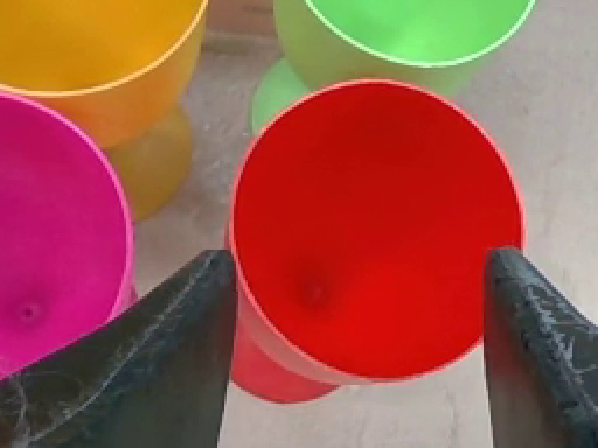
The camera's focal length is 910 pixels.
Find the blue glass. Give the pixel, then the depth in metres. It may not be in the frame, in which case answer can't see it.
can't see it
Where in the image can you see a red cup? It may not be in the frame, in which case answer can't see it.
[374, 215]
